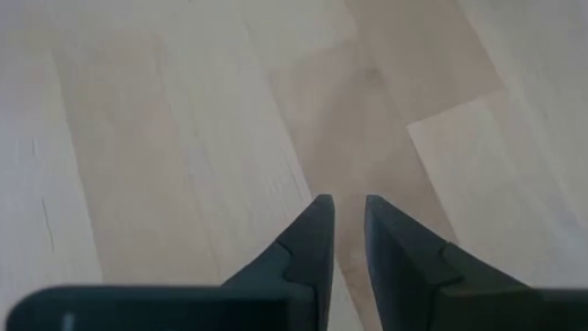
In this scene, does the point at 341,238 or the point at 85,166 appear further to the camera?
the point at 85,166

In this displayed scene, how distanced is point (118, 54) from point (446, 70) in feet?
0.499

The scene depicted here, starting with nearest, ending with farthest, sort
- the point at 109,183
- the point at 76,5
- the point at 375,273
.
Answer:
the point at 375,273
the point at 109,183
the point at 76,5

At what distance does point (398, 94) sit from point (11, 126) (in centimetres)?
17.7

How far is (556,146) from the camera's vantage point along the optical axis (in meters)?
0.144

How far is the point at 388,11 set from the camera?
0.544ft

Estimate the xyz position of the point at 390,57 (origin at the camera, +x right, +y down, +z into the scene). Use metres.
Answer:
(0.043, -0.048, 0.161)

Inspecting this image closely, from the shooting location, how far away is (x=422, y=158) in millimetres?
149

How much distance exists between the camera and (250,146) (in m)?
0.159

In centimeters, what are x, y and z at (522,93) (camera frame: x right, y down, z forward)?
(9.7, -3.1, 15.0)

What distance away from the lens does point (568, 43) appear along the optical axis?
0.152 m

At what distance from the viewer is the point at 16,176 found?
6.66 inches

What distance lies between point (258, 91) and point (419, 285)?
12.0cm

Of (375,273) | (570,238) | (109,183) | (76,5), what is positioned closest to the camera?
(375,273)

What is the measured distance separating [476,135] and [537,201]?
3.5 centimetres

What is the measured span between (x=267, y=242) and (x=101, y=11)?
5.53 inches

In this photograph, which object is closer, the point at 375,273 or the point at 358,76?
the point at 375,273

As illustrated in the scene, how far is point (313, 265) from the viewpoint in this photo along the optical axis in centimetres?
6.4

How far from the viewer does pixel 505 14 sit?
159mm

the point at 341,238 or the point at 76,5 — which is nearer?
the point at 341,238

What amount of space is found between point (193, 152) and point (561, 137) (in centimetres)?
15.5

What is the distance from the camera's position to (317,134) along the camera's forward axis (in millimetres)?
157

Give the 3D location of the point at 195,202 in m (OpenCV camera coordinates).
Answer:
(-0.041, 0.015, 0.157)
